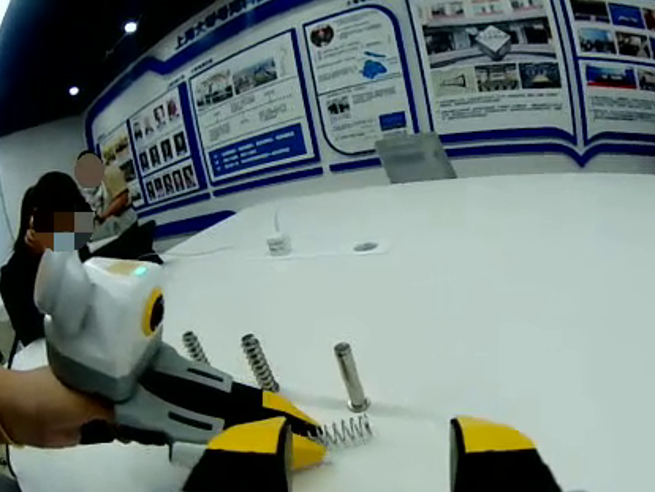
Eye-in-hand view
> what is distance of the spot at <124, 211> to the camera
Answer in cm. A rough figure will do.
225 cm
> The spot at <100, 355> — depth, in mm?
136 mm
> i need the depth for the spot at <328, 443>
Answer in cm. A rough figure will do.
20 cm
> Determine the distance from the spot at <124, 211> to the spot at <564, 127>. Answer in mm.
3164 mm
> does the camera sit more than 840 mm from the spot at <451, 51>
yep
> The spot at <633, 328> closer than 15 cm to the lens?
nope
